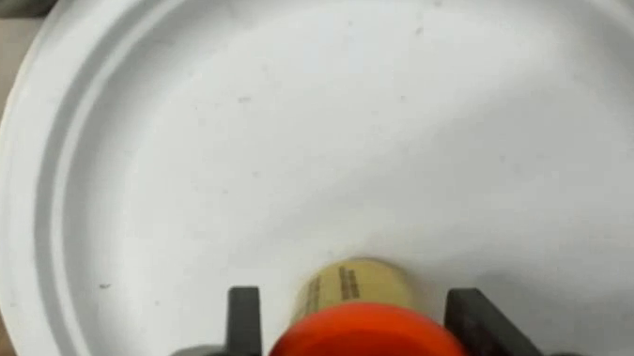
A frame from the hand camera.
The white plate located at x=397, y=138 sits 19 cm from the camera.
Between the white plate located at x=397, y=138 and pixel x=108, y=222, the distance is 9 cm.
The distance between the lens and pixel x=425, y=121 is 19 cm.
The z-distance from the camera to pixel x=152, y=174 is 20 cm.
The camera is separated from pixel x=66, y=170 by 19 cm.
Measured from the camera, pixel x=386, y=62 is 19 cm away.
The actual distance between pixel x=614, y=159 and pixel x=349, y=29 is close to 8 cm.
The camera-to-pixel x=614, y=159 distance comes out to 19 cm.
